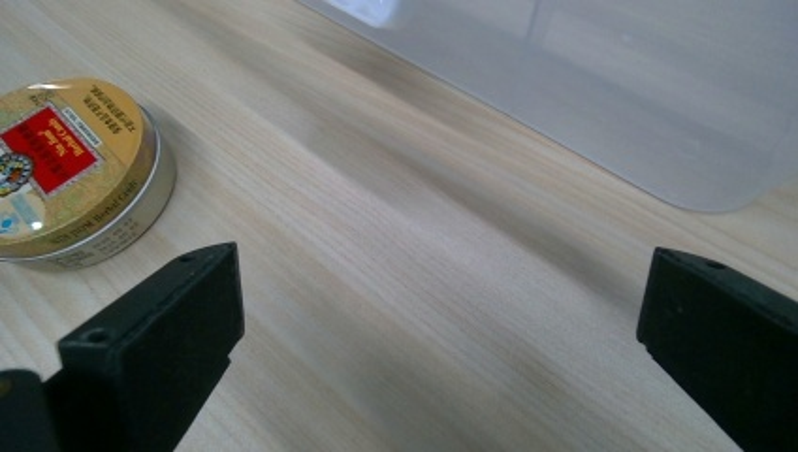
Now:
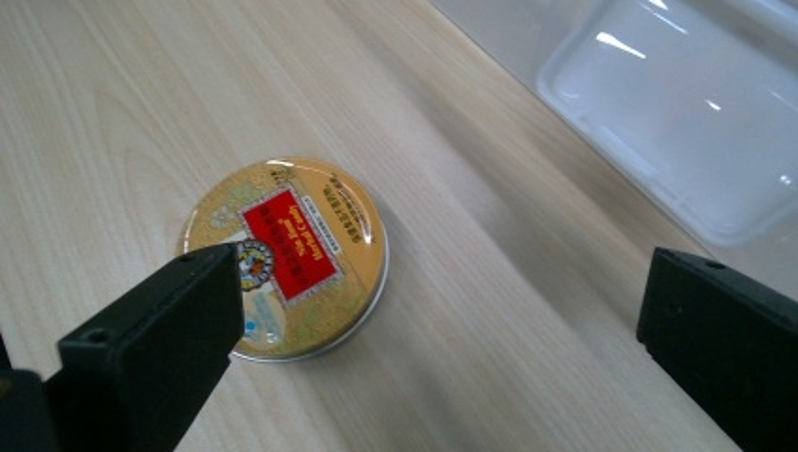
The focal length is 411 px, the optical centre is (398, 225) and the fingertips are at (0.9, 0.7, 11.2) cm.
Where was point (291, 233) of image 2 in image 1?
[51, 140]
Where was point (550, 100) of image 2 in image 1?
out of view
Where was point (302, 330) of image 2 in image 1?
[61, 213]
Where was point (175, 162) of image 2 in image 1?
out of view
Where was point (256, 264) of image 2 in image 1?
[14, 172]
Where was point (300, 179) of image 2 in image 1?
[60, 96]
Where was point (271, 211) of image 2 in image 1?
[30, 127]
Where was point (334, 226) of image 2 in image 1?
[94, 126]
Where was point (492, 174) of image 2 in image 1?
[271, 74]
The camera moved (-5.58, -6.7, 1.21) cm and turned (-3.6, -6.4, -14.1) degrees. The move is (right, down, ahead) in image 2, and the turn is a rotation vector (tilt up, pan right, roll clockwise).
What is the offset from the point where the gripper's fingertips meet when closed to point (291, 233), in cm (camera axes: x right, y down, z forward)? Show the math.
Match in image 1: (51, 140)
Lens distortion: small
With the camera's turn undone = (51, 140) rotated by (3.6, 6.4, 14.1) degrees = (148, 48)
Disparity in y = 48 − 233 = -185 px
Pixels from centre = 48 − 225 = -177 px
Depth = (focal length × move down − pixels from centre × move ahead) / disparity = (411 × (-6.7) − (-177) × 1.21) / (-185) = (-2753.7 − (-214.17)) / (-185) = -2539.53 / (-185) = 13.7 cm
Right of the camera = (x − centre x) × depth / focal length = (291 − 398) × 13.7 / 411 = -3.6 cm
Down from the camera = (y − centre y) × depth / focal length = (233 − 225) × 13.7 / 411 = 0.3 cm
From the fingertips = (right, down, depth) − fingertips = (-3.6, 0.3, 13.7) − (0.9, 0.7, 11.2) = (-4.5, -0.4, 2.5) cm
Between the fingers? no
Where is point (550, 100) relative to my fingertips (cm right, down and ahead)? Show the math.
Match in image 1: out of view, so can't triangulate
Estimated depth ≈ 12.1 cm
Right of the camera = (x − centre x) × depth / focal length = (550 − 398) × 12.1 / 411 = 4.5 cm
Down from the camera = (y − centre y) × depth / focal length = (100 − 225) × 12.1 / 411 = -3.7 cm
From the fingertips = (right, down, depth) − fingertips = (4.5, -3.7, 12.1) − (0.9, 0.7, 11.2) = (3.6, -4.4, 0.9) cm
Between the fingers? no
